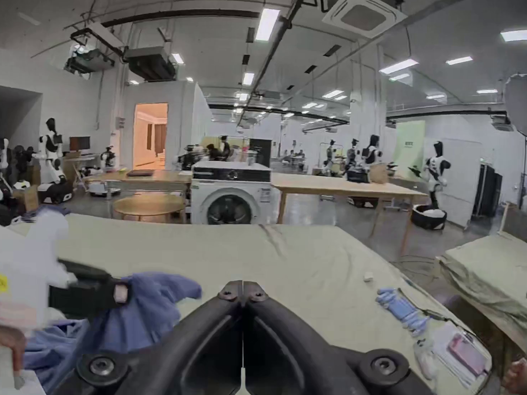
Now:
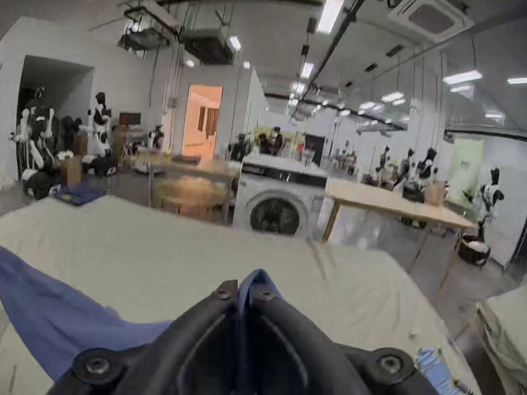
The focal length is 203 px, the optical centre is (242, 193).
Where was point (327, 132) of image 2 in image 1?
[274, 135]
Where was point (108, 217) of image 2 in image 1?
[77, 231]
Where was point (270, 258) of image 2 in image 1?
[228, 243]
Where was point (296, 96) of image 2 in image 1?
[240, 104]
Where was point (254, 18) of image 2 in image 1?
[195, 32]
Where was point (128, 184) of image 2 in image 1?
[85, 206]
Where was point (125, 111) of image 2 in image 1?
[75, 136]
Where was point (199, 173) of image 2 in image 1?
[154, 185]
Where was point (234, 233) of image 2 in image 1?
[196, 228]
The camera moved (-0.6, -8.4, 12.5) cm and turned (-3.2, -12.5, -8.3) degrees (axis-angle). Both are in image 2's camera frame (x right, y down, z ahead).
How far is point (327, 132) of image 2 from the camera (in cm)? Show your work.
Same point in image 1: (274, 135)
Lens distortion: too large to triangulate
Depth by eye ≈ 718.0 cm
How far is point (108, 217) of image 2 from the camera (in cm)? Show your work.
Same point in image 1: (77, 231)
Lens distortion: too large to triangulate
Depth by eye ≈ 84.8 cm
